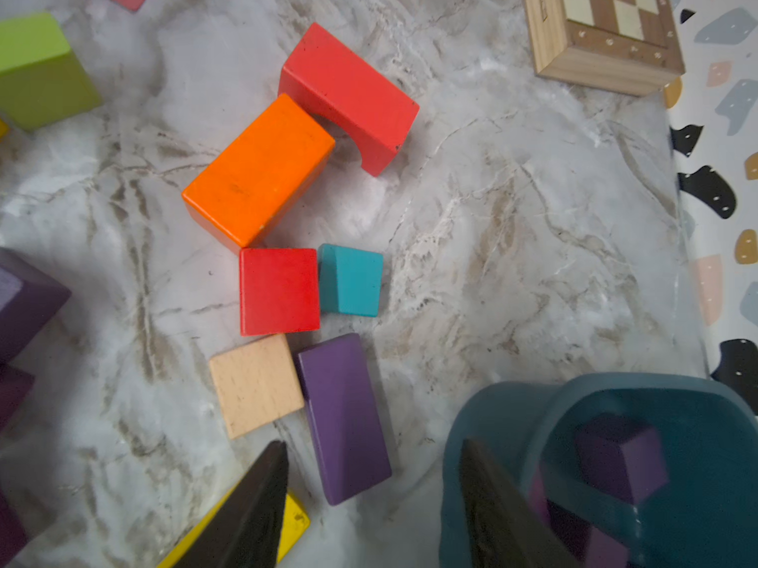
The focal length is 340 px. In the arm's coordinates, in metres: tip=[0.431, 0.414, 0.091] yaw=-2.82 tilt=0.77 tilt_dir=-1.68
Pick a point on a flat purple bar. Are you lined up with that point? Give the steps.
Flat purple bar: pixel (344, 414)
Where the gripper would land if lowered straight down: (330, 420)
Offset right in the image ~ 0.006 m
Offset up in the image ~ 0.002 m
Image right, in the arm's axes = (cos(yaw), sin(yaw)) = (cos(-2.82), sin(-2.82)) = (-0.949, -0.316)
Image up, in the arm's axes = (-sin(yaw), cos(yaw)) = (0.316, -0.949)
Move = offset right * image right + offset up * image up = 0.006 * (-0.949, -0.316) + 0.002 * (0.316, -0.949) = (-0.005, -0.004) m
New position = tip + move = (0.431, 0.414) + (-0.005, -0.004) = (0.426, 0.410) m
Length of the move = sqrt((-0.005)**2 + (-0.004)**2) = 0.006 m
Lined up (within 0.02 m)? 0.006 < 0.02, so yes
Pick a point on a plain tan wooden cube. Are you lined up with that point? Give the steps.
Plain tan wooden cube: pixel (256, 383)
Where the gripper would land if lowered straight down: (330, 420)
Offset right in the image ~ -0.032 m
Offset up in the image ~ 0.016 m
Image right, in the arm's axes = (cos(yaw), sin(yaw)) = (cos(-2.82), sin(-2.82)) = (-0.949, -0.316)
Image up, in the arm's axes = (-sin(yaw), cos(yaw)) = (0.316, -0.949)
Move = offset right * image right + offset up * image up = -0.032 * (-0.949, -0.316) + 0.016 * (0.316, -0.949) = (0.035, -0.005) m
New position = tip + move = (0.431, 0.414) + (0.035, -0.005) = (0.466, 0.409) m
Length of the move = sqrt(0.035**2 + (-0.005)**2) = 0.035 m
Lined up (within 0.02 m)? 0.035 >= 0.02, so no
